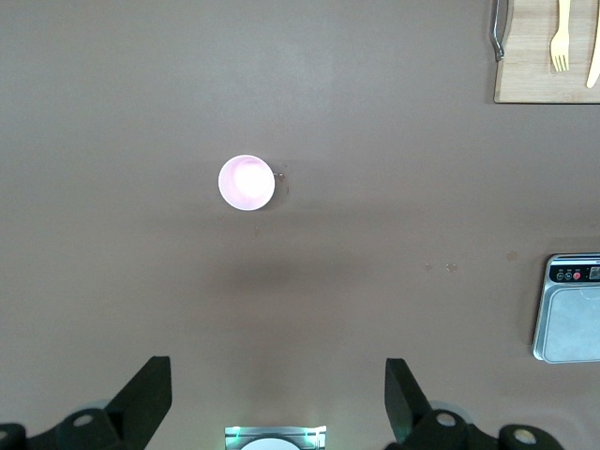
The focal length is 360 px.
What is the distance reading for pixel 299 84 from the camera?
542 millimetres

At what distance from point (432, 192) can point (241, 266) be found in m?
0.34

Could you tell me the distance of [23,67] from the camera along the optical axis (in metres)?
0.52

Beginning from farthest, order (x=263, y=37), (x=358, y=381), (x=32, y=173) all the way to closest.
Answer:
(x=358, y=381) > (x=32, y=173) > (x=263, y=37)

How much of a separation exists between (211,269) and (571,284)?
0.61 m

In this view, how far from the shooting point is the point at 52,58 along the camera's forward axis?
52.0cm

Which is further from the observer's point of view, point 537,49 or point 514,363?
point 514,363

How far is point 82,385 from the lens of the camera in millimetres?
657

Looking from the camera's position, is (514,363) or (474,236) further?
(514,363)

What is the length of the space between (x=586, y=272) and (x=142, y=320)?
0.77 m

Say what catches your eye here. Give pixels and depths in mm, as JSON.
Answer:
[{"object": "cup", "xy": [247, 183], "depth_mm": 530}]

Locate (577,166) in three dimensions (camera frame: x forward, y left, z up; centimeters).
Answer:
(58.8, -44.8, 10.2)

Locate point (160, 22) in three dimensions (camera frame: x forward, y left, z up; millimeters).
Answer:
(514, 203, 294)

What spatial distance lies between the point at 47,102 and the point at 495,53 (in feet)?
2.21

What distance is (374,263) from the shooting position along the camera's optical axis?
618 millimetres

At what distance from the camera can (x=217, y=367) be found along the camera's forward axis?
657 millimetres

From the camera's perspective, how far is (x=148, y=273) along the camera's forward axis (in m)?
0.61

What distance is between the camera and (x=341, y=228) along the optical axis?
0.60 meters
